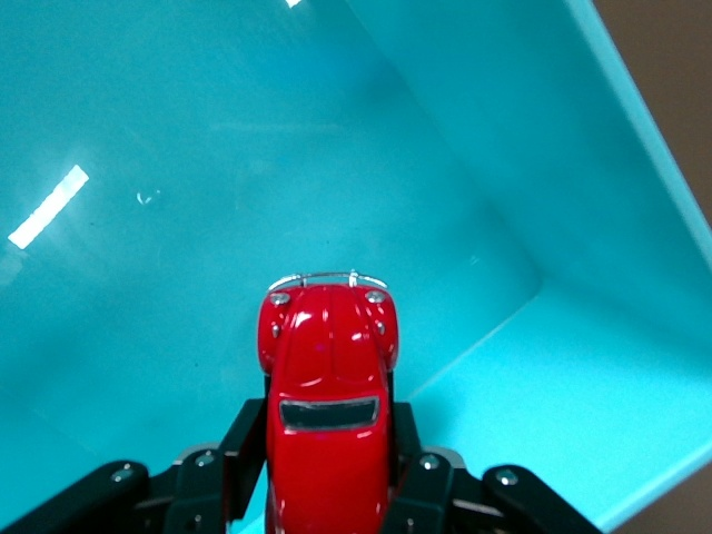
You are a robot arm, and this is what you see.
farther-by point (165,299) vs point (565,511) - 0.093 m
farther-by point (46,389) vs point (539,180) - 0.044 m
point (165,299) distance from point (116,102) - 0.081 m
camera range to point (116,102) - 0.164 m
point (104,121) depth from viewpoint - 0.165 m
distance from camera to point (179,81) - 0.165 m
